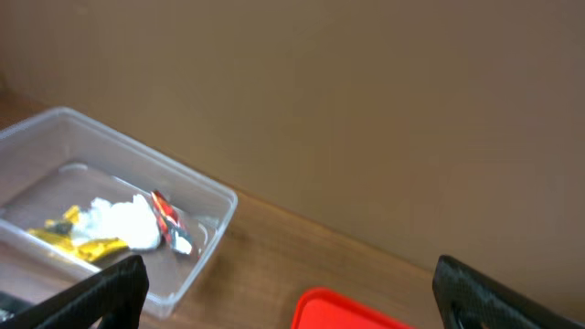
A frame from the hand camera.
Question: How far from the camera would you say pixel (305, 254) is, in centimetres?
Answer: 53.9

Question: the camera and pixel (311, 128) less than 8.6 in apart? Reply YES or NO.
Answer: NO.

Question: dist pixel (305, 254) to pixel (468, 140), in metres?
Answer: 0.323

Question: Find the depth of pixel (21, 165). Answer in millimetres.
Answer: 423

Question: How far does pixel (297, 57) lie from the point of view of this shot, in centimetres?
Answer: 39.1

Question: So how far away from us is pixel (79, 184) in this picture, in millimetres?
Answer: 474

